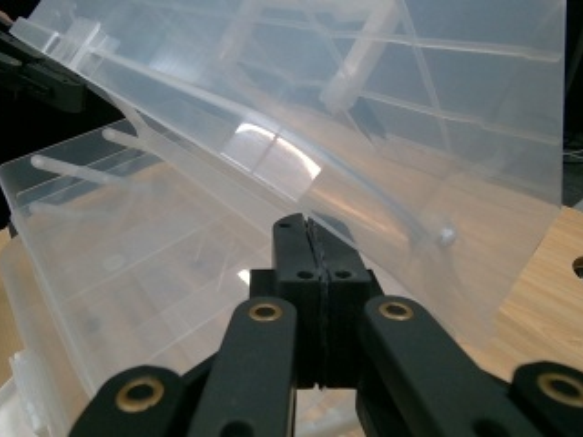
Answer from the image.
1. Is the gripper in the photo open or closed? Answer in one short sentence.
The gripper is closed.
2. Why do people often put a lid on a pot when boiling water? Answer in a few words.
To keep the heat in
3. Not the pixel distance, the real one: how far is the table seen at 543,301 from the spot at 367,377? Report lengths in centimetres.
The distance is about 36.1 cm.
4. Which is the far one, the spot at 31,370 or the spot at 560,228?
The more distant is the spot at 560,228.
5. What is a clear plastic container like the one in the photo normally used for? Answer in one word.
Storage
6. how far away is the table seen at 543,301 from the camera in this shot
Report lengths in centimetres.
36.3 cm or so.
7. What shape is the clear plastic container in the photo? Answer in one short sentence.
It is a rectangular box.
